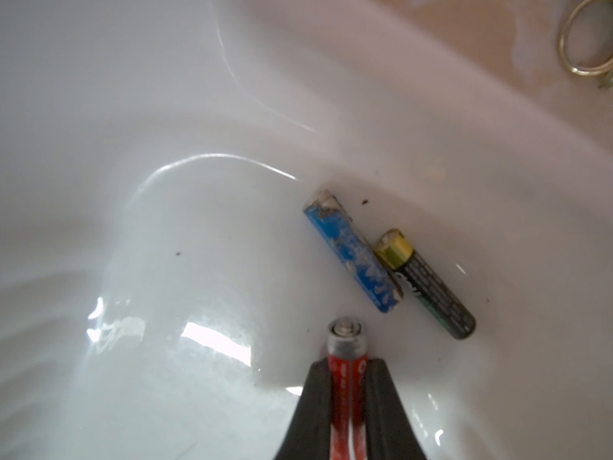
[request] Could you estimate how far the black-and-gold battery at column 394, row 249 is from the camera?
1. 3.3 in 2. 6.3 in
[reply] 1
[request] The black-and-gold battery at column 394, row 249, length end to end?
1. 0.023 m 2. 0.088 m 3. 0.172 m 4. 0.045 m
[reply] 4
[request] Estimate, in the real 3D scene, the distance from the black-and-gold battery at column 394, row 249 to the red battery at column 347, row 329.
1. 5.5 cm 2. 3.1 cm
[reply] 2
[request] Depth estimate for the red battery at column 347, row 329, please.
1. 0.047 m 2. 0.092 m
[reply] 2
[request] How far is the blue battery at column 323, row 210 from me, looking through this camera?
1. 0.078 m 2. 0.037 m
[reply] 1
